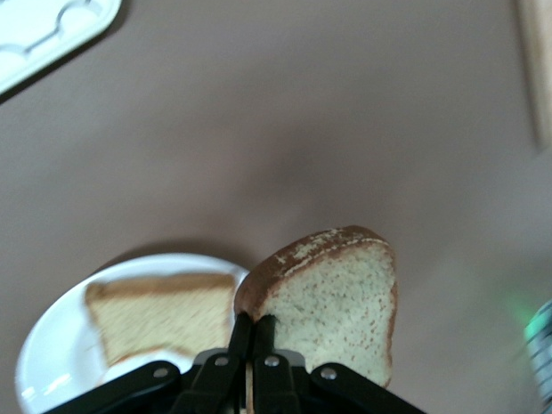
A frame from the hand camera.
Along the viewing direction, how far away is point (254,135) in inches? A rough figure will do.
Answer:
12in.
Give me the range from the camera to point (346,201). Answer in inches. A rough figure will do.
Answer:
13in.
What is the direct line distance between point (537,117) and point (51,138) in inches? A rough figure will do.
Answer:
18in.
